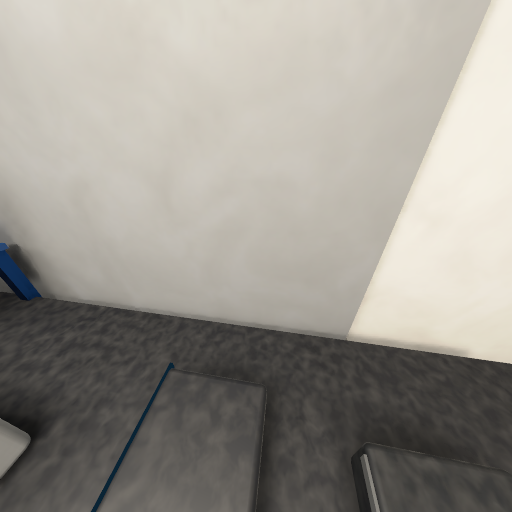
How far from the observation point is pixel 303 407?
2.386 feet

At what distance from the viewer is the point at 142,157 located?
0.755 metres

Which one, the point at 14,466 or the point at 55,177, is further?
the point at 55,177

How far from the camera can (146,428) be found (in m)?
0.531

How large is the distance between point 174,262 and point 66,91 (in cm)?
73.8

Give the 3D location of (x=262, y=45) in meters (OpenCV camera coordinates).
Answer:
(0.018, -0.589, 0.540)

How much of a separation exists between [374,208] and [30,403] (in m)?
1.486

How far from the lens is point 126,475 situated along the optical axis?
0.459 meters

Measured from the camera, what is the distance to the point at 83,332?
0.985 metres

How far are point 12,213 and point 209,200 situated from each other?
43.41 inches

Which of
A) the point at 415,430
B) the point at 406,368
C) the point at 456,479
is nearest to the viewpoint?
the point at 456,479

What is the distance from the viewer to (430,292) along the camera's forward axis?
93.2 cm

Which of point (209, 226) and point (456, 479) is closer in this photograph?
point (456, 479)

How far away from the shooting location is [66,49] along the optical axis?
613mm

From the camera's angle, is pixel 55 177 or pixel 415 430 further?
pixel 55 177

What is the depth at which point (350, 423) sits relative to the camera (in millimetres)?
689

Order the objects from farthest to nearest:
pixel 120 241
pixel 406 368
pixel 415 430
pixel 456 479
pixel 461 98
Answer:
1. pixel 120 241
2. pixel 406 368
3. pixel 415 430
4. pixel 461 98
5. pixel 456 479

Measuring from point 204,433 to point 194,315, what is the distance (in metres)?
0.759

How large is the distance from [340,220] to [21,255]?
5.986 ft

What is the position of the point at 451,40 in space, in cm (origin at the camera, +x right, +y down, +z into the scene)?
(49.0, -54.0, 48.4)

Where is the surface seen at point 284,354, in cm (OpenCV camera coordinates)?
(13.3, 45.9, 90.0)

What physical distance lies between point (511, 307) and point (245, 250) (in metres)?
1.279

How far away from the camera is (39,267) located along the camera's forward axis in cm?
121.7
